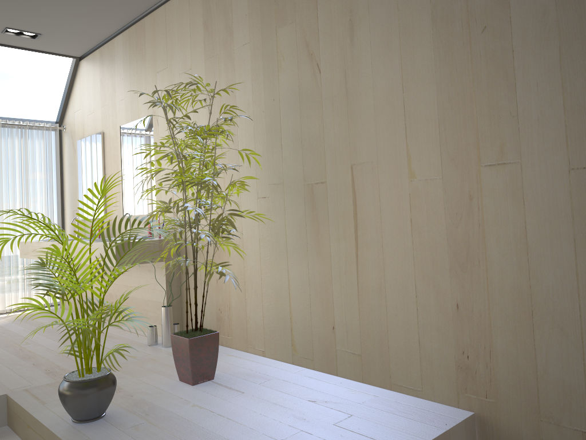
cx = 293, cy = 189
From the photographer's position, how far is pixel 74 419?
2347mm

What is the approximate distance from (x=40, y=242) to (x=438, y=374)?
409 centimetres

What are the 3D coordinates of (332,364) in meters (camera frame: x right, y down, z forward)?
(0.22, 0.99, 2.86)

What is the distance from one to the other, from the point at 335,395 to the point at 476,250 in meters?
1.01

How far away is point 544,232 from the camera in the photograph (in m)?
2.03

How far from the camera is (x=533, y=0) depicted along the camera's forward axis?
6.73ft

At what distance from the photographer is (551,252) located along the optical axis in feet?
6.58

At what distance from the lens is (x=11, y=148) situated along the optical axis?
5.56 m

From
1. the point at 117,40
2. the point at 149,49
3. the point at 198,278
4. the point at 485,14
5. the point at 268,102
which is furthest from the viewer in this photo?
the point at 117,40

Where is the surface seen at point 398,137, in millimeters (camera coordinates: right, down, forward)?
(525, -259, 2533)

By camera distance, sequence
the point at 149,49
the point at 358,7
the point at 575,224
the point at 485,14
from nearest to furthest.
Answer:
the point at 575,224, the point at 485,14, the point at 358,7, the point at 149,49

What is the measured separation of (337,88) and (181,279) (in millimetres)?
2110

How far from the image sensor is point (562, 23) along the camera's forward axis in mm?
1973

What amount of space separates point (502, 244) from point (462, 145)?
47cm

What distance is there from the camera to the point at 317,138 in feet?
9.66

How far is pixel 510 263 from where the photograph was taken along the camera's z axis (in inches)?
83.7

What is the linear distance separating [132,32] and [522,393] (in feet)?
13.8

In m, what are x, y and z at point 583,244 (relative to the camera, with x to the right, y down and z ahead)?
(1.10, 0.21, 1.92)

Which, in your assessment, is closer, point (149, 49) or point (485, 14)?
point (485, 14)

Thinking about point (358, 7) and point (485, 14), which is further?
point (358, 7)

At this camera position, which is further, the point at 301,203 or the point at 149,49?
the point at 149,49

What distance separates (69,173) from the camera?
19.1 feet

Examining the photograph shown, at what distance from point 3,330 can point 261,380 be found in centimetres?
302
